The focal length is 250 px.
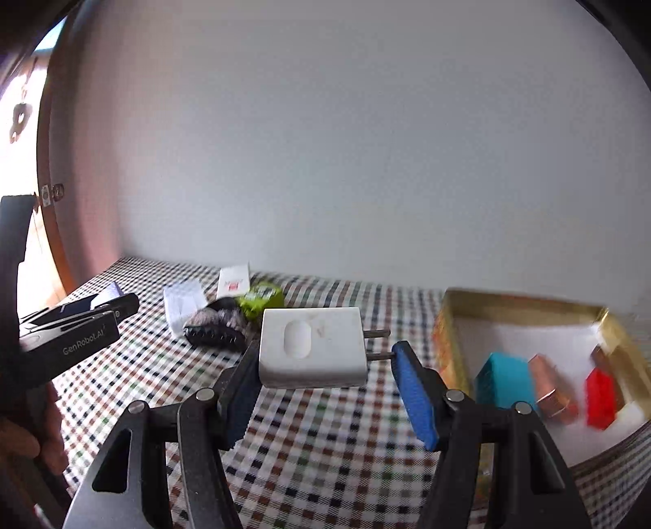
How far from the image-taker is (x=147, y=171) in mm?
334

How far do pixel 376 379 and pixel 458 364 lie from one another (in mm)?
75

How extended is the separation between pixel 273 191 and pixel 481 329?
300 millimetres

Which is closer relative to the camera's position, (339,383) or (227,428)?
(227,428)

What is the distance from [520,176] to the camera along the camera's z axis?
0.721ft

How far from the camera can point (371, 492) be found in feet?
0.370

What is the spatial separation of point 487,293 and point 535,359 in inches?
3.83

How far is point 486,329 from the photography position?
8.87 inches

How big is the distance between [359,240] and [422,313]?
119 millimetres

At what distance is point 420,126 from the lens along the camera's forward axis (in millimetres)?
231

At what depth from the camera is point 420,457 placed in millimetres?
132

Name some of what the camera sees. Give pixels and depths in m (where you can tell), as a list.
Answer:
- teal block [507, 385]: 0.131 m
- white charger [313, 346]: 0.103 m
- rose-gold bar [549, 387]
- purple box [110, 291]
- gold tin [452, 326]: 0.183 m
- red block [602, 395]

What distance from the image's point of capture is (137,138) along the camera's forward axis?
0.306m

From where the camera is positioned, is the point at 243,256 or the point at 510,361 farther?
the point at 243,256

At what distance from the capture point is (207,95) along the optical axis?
0.256 meters

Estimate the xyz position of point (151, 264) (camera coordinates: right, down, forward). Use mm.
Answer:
(-341, -30, 401)

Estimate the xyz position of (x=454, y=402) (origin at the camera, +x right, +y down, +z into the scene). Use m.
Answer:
(0.041, 0.040, 0.067)

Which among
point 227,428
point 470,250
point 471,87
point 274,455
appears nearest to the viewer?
point 227,428
